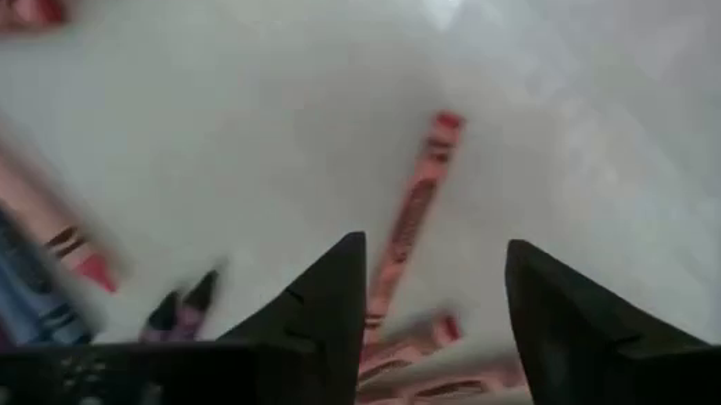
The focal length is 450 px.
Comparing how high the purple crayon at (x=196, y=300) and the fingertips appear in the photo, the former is lower.
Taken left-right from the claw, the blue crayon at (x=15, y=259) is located 13.2 cm to the left.
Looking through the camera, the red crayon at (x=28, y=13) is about 12.6 cm away.
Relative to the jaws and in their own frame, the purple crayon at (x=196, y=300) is 8.1 cm to the left, 3.8 cm down and 3.6 cm forward.
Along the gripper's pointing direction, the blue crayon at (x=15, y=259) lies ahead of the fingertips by 2.7 cm.
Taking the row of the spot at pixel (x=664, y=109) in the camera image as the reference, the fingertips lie below it.
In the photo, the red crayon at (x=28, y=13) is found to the left of the gripper.
